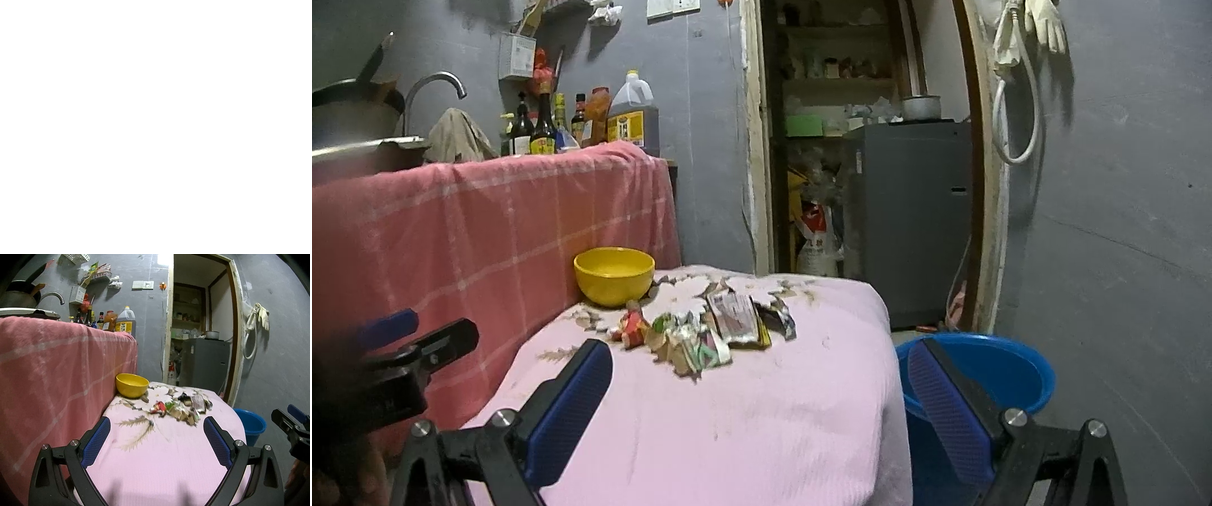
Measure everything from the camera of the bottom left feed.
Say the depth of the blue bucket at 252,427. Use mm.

Around 478 millimeters

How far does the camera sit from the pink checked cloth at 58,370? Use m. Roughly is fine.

Around 0.13 meters

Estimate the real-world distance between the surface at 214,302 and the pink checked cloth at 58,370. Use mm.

Around 2263 millimeters

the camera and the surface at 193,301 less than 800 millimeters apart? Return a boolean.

False

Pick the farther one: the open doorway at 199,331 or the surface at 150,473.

The open doorway at 199,331

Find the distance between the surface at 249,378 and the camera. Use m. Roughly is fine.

Around 0.89 meters

